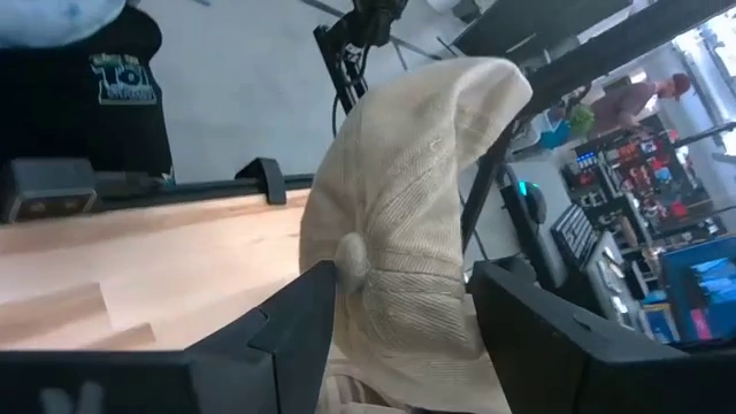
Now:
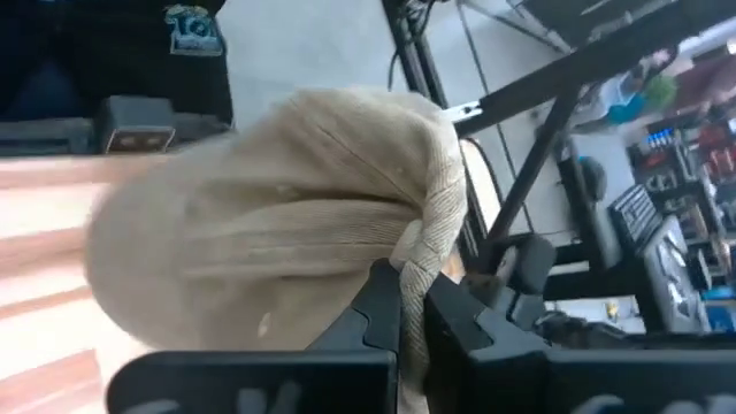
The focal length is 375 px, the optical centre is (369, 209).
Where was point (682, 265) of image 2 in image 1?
[620, 276]
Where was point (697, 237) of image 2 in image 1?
[629, 247]
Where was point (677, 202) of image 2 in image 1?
[609, 217]
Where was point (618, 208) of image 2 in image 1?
[559, 229]
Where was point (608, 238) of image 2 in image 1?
[554, 258]
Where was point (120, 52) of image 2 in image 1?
[37, 104]
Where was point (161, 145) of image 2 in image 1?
[80, 208]
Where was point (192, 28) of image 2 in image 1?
[122, 77]
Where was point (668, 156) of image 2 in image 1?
[596, 175]
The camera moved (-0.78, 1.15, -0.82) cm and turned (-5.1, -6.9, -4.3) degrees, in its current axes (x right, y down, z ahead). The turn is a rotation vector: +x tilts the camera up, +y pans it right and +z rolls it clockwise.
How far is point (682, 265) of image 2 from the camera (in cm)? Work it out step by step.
Match in image 1: (620, 276)
Lens distortion: small
With the camera's turn undone = (620, 276) rotated by (5.1, 6.9, 4.3) degrees = (682, 268)
Disparity in y = 268 − 265 = 3 px, too small to triangulate
Estimated depth ≈ 106.4 cm
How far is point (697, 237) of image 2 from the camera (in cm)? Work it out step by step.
Match in image 1: (629, 247)
Lens distortion: small
With the camera's turn undone = (629, 247) rotated by (5.1, 6.9, 4.3) degrees = (697, 238)
Disparity in y = 238 − 237 = 1 px, too small to triangulate
Estimated depth ≈ 272.4 cm
